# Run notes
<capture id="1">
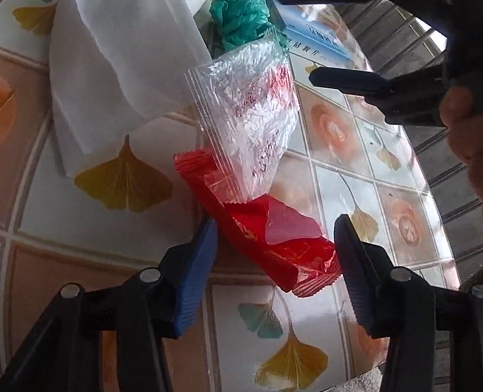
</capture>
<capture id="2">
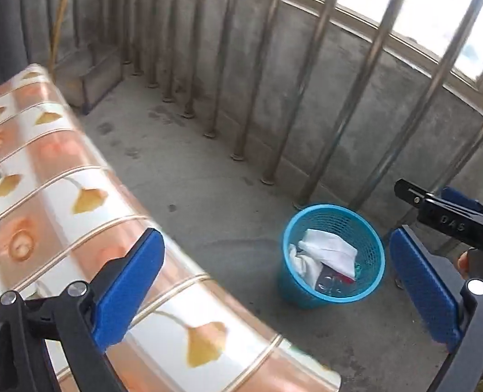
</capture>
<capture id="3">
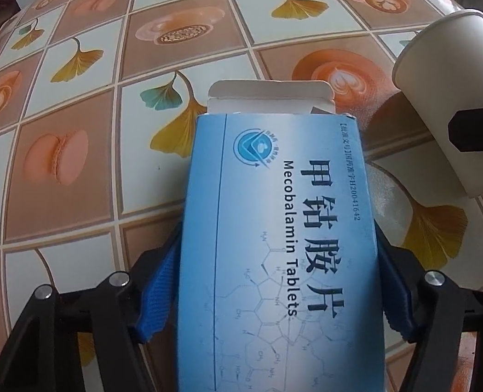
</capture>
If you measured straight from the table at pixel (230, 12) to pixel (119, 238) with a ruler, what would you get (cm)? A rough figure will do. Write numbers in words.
nineteen centimetres
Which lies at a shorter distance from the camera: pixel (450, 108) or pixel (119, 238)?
pixel (450, 108)
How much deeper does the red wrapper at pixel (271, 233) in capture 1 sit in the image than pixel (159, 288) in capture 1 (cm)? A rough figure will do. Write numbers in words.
six centimetres
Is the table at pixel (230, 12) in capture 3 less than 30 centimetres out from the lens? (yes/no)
yes
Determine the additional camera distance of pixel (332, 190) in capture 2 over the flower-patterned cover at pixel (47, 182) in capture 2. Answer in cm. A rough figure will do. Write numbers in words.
sixty-eight centimetres
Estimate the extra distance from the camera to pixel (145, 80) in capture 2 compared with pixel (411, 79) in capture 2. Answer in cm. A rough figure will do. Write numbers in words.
sixty-nine centimetres
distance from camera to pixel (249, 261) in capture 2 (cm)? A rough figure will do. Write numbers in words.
eighty centimetres
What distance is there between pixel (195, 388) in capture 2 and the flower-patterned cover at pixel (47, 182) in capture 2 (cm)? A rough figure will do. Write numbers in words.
twenty-seven centimetres
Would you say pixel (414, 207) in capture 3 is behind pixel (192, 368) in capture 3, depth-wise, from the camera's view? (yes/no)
yes
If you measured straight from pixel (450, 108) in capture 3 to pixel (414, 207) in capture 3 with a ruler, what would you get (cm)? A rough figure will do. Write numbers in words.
five centimetres
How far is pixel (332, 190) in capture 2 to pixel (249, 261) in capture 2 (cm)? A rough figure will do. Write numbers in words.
forty centimetres
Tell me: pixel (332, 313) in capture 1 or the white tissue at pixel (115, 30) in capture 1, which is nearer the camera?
the white tissue at pixel (115, 30) in capture 1
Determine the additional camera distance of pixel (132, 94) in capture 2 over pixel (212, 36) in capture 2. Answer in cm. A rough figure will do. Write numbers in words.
thirty-two centimetres
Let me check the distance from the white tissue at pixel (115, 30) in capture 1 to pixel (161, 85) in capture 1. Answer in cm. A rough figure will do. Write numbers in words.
four centimetres
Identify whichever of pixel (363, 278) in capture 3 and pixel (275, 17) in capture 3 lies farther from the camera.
pixel (275, 17) in capture 3
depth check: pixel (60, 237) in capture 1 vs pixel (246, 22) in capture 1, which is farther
pixel (246, 22) in capture 1
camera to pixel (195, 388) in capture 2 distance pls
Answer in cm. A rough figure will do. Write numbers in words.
nineteen centimetres
